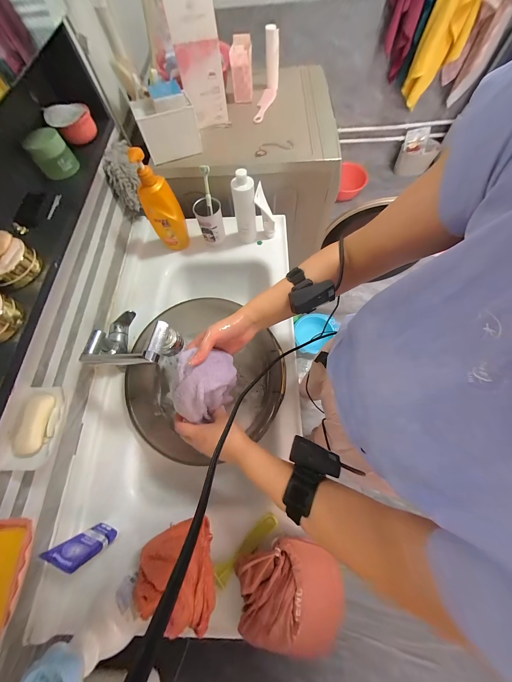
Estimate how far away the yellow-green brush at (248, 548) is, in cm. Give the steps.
Opposite edges: (274, 515), (215, 581)
Real size across the view ≈ 17.0 cm
Size in pixels = √((274 - 215)² + (581 - 515)²) = 89 px
Focal length ≈ 220 px
Distance from the camera = focal length × real size / size in pixels = 220 × 17.0 / 89 = 42.0 cm
